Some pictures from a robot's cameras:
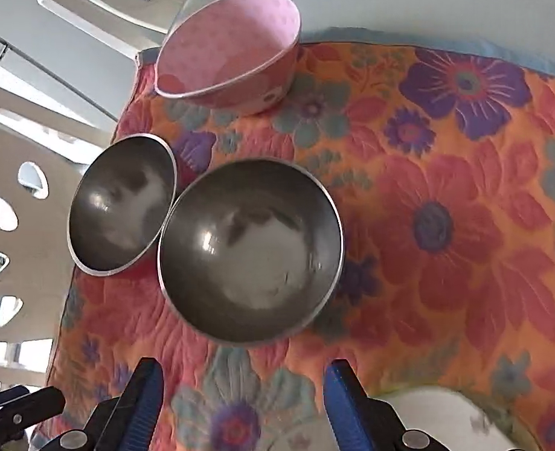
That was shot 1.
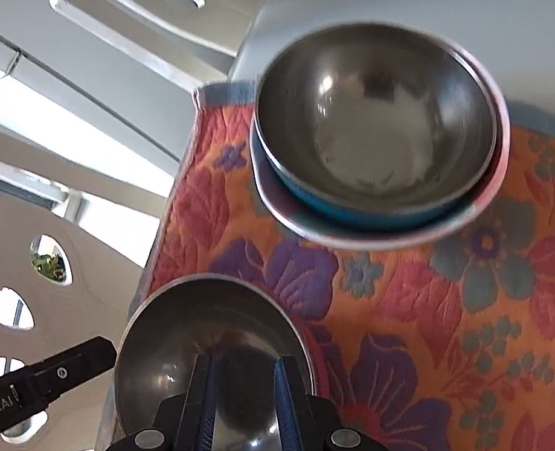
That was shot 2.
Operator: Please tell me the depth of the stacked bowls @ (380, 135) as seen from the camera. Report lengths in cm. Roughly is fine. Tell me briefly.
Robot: About 18 cm.
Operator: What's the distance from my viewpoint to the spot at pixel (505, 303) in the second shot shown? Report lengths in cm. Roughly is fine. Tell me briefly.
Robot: Close to 16 cm.
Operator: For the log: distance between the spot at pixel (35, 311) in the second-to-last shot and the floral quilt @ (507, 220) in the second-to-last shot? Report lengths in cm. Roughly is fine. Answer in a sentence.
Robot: It's about 48 cm.
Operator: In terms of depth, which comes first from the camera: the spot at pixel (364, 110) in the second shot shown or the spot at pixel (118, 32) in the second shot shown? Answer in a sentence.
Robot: The spot at pixel (364, 110) in the second shot shown sits closer.
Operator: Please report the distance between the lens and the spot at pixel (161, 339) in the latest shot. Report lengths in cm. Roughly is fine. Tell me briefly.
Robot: 18 cm, roughly.
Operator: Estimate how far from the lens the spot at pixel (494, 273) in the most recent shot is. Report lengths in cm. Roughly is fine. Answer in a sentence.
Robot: The camera is 17 cm from the spot at pixel (494, 273) in the most recent shot.
